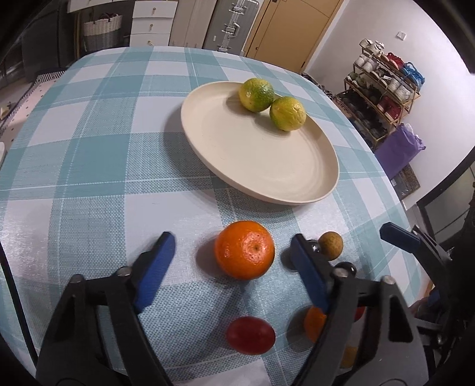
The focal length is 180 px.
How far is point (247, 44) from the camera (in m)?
1.528
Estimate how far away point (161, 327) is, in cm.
8.2
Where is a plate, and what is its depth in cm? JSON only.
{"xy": [297, 178], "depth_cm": 18.7}
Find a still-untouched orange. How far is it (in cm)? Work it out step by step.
Location: (244, 250)
Opposite edges: (222, 271), (267, 230)
Size in the image = √((267 - 222)² + (271 - 230)²) = 61 px
Actual size ≈ 3.7 cm
Distance = focal length · actual size / size in the image = 180 · 3.7 / 61 = 10.9 cm
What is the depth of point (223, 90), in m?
0.218
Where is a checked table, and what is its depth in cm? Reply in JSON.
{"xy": [89, 154], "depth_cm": 12.8}
